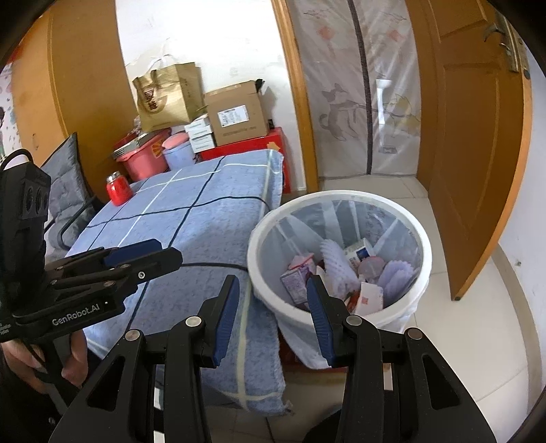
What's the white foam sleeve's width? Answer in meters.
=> 0.039
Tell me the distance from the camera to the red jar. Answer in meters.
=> 0.537
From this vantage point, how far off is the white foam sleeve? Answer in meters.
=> 0.288
